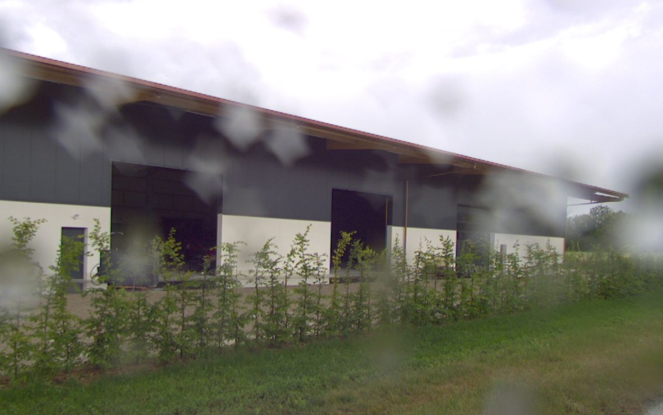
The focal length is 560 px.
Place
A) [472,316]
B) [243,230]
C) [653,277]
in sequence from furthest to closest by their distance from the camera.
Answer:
[243,230], [653,277], [472,316]

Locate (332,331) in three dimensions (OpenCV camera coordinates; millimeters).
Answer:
(5, 2112, 9788)

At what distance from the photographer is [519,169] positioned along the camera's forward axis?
3985cm

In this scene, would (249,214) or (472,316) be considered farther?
(249,214)

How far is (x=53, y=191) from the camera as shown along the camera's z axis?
21.7 meters

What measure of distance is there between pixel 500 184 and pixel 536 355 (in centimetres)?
4092

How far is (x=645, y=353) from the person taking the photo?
7.83 meters

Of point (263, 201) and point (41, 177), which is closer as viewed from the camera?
point (41, 177)

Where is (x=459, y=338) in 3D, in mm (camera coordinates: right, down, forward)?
(2495, 2476, 11166)

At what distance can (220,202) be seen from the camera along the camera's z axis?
27949 mm

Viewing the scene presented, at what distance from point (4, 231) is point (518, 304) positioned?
59.8 feet

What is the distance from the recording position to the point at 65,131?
22148 millimetres

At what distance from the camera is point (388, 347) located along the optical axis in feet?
31.9

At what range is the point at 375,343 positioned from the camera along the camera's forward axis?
379 inches

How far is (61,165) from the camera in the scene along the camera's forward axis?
21989mm

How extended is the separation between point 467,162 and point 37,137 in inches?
1107

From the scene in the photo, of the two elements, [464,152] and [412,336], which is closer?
[412,336]

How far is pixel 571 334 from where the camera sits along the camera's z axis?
1172 centimetres

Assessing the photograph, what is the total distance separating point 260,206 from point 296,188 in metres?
2.85

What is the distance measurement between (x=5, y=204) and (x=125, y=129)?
598 cm

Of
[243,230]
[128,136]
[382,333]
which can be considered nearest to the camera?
[382,333]

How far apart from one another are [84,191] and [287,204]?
37.8 feet

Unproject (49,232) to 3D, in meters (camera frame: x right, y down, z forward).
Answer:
(-11.38, 0.95, 21.48)
